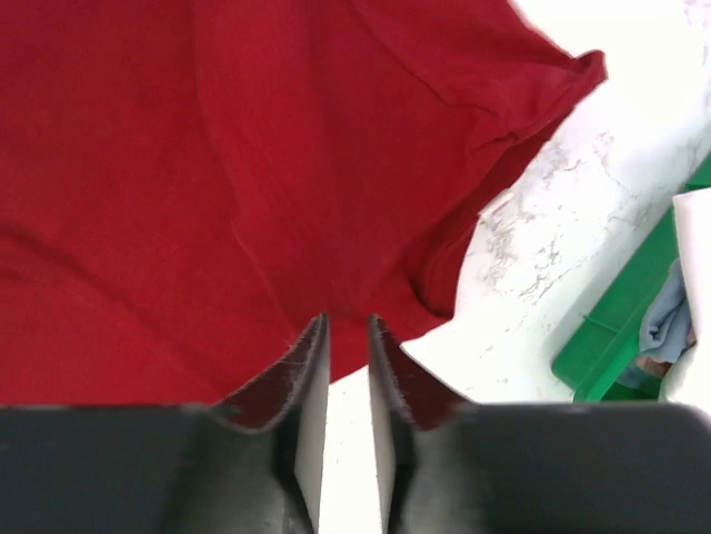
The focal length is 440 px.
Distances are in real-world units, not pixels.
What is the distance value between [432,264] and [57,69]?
10.17 inches

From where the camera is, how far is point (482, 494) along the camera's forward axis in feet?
0.100

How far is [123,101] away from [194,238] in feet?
0.296

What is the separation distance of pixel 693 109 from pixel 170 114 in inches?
14.68

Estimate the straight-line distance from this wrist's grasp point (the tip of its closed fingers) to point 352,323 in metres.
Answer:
0.158

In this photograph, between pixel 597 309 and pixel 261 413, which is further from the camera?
pixel 597 309

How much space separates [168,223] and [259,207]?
5.8 centimetres

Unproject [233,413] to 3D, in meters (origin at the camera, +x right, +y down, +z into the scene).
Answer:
(-0.020, 0.024, 0.072)

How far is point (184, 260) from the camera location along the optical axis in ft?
0.921

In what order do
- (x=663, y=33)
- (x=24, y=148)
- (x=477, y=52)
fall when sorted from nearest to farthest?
1. (x=24, y=148)
2. (x=477, y=52)
3. (x=663, y=33)

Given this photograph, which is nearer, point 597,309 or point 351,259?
point 351,259

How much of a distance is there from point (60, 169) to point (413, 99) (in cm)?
22.2

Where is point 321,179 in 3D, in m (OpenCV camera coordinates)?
(-0.021, -0.057, 0.283)

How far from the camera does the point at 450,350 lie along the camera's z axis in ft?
1.073

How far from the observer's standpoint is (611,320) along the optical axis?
311mm

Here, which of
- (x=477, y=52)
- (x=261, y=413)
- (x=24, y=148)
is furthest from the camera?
(x=477, y=52)

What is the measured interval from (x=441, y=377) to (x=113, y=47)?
12.06 inches

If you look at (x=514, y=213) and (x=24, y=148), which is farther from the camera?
(x=514, y=213)

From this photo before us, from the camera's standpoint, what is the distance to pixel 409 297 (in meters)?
0.308

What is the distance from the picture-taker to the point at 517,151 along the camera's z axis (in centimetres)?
29.9

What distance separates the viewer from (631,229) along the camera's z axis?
1.094 ft

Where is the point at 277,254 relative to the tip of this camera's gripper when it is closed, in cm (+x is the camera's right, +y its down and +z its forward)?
(-4.9, -3.0, 14.0)

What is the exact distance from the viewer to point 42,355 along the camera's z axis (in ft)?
0.907

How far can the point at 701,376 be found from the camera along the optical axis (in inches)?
10.31

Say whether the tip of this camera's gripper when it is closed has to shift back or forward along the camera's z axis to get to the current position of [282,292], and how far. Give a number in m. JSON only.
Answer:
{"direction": "forward", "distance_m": 0.145}

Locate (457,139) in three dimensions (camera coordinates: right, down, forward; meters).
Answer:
(0.070, -0.086, 0.292)

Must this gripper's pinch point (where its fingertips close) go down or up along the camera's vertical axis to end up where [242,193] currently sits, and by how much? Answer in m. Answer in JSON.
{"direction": "up", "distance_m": 0.069}
